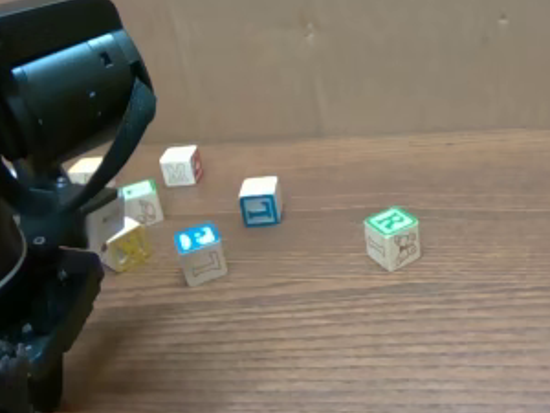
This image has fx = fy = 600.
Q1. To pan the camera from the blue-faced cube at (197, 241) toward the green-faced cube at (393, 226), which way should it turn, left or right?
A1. right

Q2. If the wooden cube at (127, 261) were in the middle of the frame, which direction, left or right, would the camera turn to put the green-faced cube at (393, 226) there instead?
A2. right

